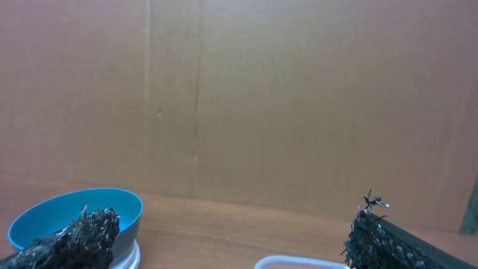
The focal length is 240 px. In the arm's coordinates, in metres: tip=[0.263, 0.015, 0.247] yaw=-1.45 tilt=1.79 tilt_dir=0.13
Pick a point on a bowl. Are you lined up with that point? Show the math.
Bowl: at (52, 214)
Going straight down, the gripper lands: below the picture
Offset right in the picture ≈ -0.292 m
Offset up in the picture ≈ 0.269 m
Picture right, in the arm's axes = (cos(yaw), sin(yaw)) = (cos(-1.45), sin(-1.45)) = (0.121, -0.993)
Picture up, in the arm's axes = (-sin(yaw), cos(yaw)) = (0.993, 0.121)
Move = offset right · picture right + offset up · picture up = -0.292 · (0.121, -0.993) + 0.269 · (0.993, 0.121) = (0.232, 0.323) m
New position = tip + move = (0.263, 0.015) + (0.232, 0.323) = (0.495, 0.338) m
Distance to move = √(0.232² + 0.323²) = 0.398 m
Lined up (within 0.02 m)? 0.398 ≥ 0.02, so no
